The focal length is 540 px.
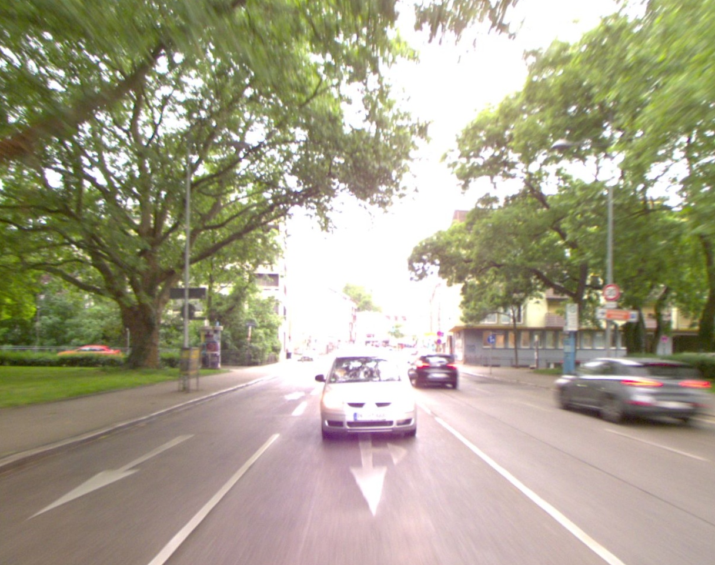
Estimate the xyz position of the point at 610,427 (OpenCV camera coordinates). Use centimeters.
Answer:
(553, 315, 1135)

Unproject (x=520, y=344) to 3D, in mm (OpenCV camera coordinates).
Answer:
(16641, 6401, 54051)

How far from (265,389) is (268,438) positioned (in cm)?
1236

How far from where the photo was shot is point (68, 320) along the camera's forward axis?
43.1 m

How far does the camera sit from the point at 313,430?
10.9m

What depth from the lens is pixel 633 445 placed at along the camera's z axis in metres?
9.00

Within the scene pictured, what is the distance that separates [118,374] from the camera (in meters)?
23.5

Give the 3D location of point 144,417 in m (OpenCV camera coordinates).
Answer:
(-5.08, 3.21, 12.44)

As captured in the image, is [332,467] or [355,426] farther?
[355,426]

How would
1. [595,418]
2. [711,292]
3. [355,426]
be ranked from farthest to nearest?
1. [711,292]
2. [595,418]
3. [355,426]

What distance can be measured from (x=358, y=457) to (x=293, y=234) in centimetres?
2679

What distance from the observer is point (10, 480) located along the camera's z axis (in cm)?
701

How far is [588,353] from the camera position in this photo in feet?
178

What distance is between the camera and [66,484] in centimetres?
671

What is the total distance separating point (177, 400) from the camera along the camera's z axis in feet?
52.7

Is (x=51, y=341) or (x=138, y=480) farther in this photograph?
(x=51, y=341)

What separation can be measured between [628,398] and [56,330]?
4559 centimetres

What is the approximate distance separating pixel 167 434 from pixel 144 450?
1.81 meters

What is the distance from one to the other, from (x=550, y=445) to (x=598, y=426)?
3.23 m

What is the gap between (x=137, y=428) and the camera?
450 inches

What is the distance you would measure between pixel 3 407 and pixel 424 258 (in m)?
26.7

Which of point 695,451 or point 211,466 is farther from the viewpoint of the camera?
point 695,451

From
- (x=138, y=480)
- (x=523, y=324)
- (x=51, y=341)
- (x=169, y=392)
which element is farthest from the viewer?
(x=523, y=324)
